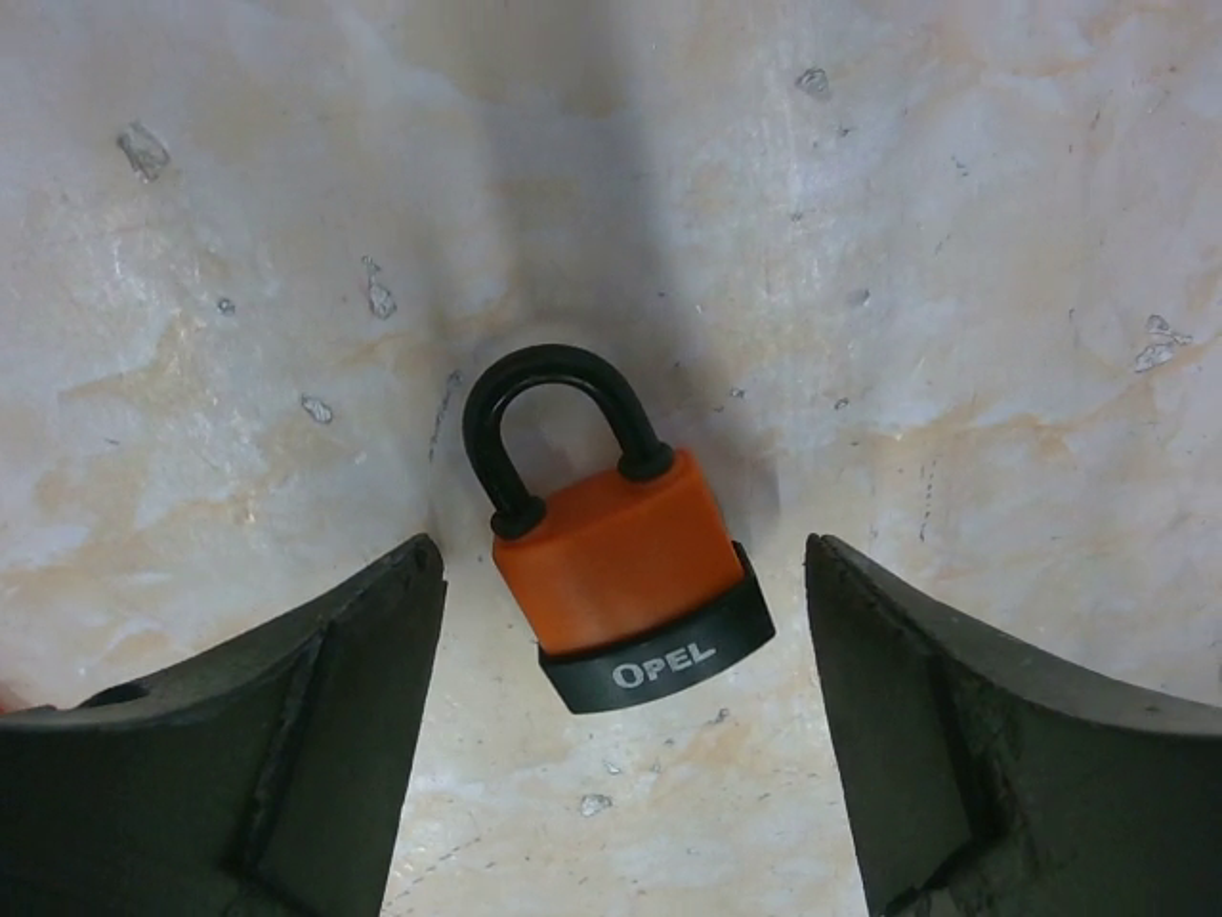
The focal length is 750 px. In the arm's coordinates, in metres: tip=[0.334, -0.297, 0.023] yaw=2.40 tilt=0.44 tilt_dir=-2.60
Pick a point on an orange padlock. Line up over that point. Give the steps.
Orange padlock: pixel (634, 587)
Where the gripper would land: (625, 555)
Gap right in the picture ~ 0.000 m
Gap up in the picture ~ 0.001 m
Picture right, in the arm's axes = (cos(yaw), sin(yaw)) = (cos(2.40), sin(2.40)) = (-0.737, 0.675)
Picture up, in the arm's axes = (-sin(yaw), cos(yaw)) = (-0.675, -0.737)
Move = gap right * picture right + gap up * picture up = 0.000 * (-0.737, 0.675) + 0.001 * (-0.675, -0.737) = (-0.001, -0.001) m
New position = tip + move = (0.334, -0.297) + (-0.001, -0.001) = (0.333, -0.298) m
Length of the move = sqrt((-0.001)**2 + (-0.001)**2) = 0.001 m
Already lined up (within 0.02 m)? 0.001 < 0.02, so yes
